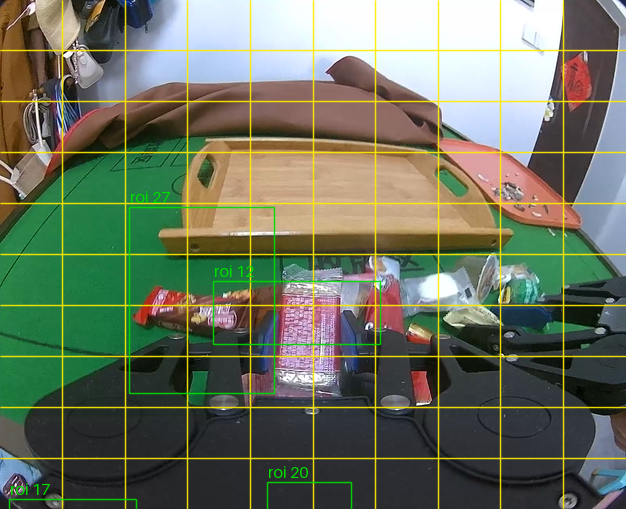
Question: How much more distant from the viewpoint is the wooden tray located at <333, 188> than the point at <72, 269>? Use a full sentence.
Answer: The front-to-back separation from the point at <72, 269> back to the wooden tray located at <333, 188> is 14 cm.

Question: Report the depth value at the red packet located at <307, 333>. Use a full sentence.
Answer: The red packet located at <307, 333> is at a depth of 15 cm.

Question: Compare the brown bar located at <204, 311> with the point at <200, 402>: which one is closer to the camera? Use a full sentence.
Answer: Weighing the brown bar located at <204, 311> against the point at <200, 402> for camera distance, the nearer is the point at <200, 402>.

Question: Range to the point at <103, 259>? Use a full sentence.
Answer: The range from the camera to the point at <103, 259> is 24 cm.

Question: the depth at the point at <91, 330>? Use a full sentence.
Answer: The point at <91, 330> sits 17 cm from the camera.

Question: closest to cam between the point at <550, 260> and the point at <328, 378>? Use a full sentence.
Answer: In the comparison between the point at <550, 260> and the point at <328, 378>, the closer to the camera is the point at <328, 378>.

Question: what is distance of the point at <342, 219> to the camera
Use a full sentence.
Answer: The depth of the point at <342, 219> is 31 cm.

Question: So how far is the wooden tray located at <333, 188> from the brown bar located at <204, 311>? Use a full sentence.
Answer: Going straight from the wooden tray located at <333, 188> to the brown bar located at <204, 311> covers 23 cm.

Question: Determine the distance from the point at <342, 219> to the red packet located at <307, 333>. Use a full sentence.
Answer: Taking depth into account, the point at <342, 219> and the red packet located at <307, 333> are 18 cm apart.

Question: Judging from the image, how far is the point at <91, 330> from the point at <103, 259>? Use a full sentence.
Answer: Between the point at <91, 330> and the point at <103, 259>, the distance is 9 cm.

